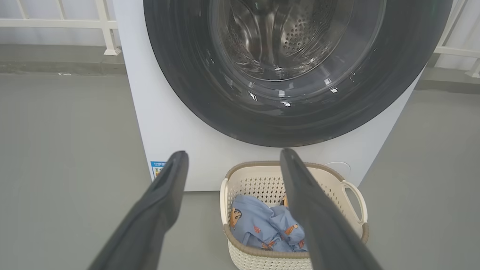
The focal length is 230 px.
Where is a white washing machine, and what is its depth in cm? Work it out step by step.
Location: (342, 17)
Edge pixels: (127, 70), (420, 70)
Size in pixels = 420 − 127 = 293 px
True size ≈ 51.3 cm
Depth = focal length × true size / size in pixels = 230 × 51.3 / 293 = 40.3 cm
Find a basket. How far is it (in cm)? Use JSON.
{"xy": [254, 178], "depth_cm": 56.9}
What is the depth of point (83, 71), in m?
1.118
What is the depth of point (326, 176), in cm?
56.2
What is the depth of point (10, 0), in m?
0.935
